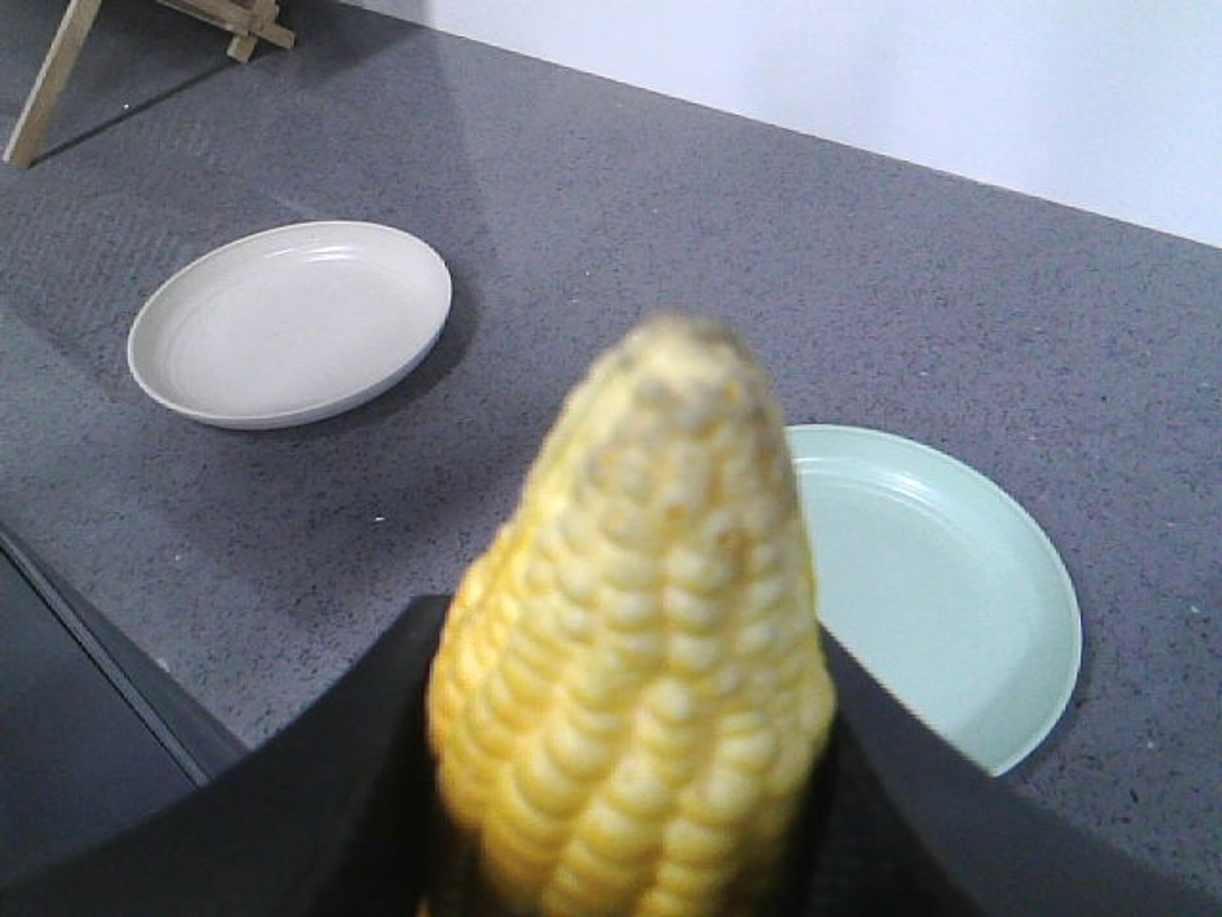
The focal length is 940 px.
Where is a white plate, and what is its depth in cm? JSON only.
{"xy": [294, 323], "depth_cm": 63.1}
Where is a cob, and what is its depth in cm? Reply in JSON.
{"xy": [631, 686], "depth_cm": 7.6}
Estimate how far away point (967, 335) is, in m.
0.576
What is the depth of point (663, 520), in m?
0.073
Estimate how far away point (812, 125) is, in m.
0.767
